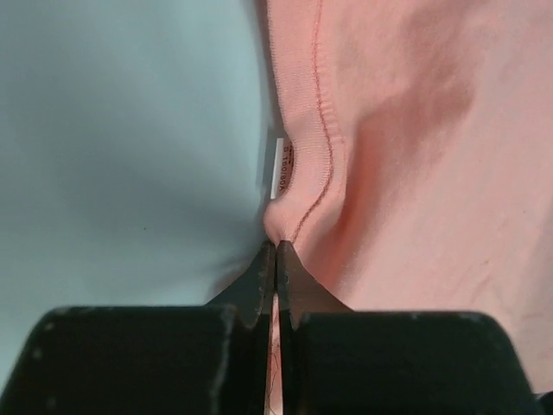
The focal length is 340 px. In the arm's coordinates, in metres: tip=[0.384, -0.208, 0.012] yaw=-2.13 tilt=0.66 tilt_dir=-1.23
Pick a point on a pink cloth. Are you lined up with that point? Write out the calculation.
Pink cloth: pixel (416, 205)
Where the gripper would land, going straight down: (274, 249)
Error right in the picture ≈ 0.073 m
Error up in the picture ≈ 0.011 m
Picture right, in the arm's axes = (cos(yaw), sin(yaw)) = (cos(-2.13), sin(-2.13)) = (-0.531, -0.848)
Picture up, in the arm's axes = (-sin(yaw), cos(yaw)) = (0.848, -0.531)
Move = error right × picture right + error up × picture up = 0.073 × (-0.531, -0.848) + 0.011 × (0.848, -0.531) = (-0.029, -0.068) m
Target = tip + move = (0.384, -0.208) + (-0.029, -0.068) = (0.355, -0.276) m
Distance to move = √((-0.029)² + (-0.068)²) = 0.074 m
Lined up (within 0.02 m)? 0.074 ≥ 0.02, so no
